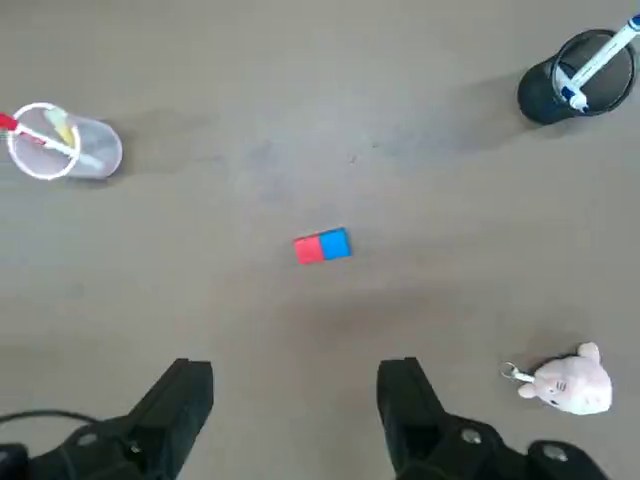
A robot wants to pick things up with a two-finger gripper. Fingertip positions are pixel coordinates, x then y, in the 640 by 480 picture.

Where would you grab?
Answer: [[318, 226], [327, 263]]

